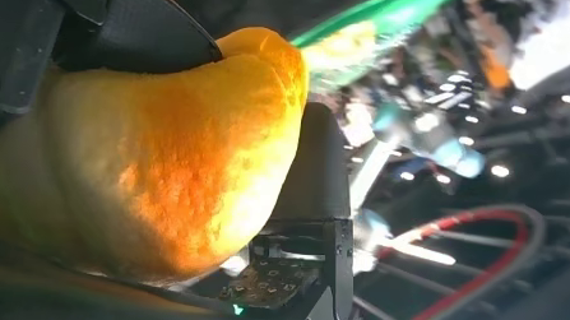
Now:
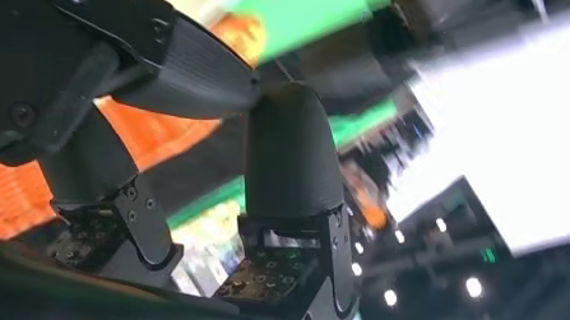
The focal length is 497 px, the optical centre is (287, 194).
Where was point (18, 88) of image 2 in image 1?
on the gripper
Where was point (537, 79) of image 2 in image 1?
out of view
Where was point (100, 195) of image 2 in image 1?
out of view
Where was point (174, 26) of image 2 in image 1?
on the gripper
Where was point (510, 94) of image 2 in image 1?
out of view
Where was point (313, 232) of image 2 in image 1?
moved
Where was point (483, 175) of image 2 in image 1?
out of view
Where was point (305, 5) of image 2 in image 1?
out of view
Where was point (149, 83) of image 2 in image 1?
on the gripper
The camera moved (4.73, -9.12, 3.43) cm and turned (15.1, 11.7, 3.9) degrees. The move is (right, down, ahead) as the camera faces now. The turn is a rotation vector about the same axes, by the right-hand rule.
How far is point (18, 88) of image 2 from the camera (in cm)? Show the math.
Match in image 1: it moves with the camera, so can't triangulate
Depth by eye: about 6.5 cm
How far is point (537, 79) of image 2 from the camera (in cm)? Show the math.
Match in image 1: out of view, so can't triangulate
Depth by eye: about 209.8 cm
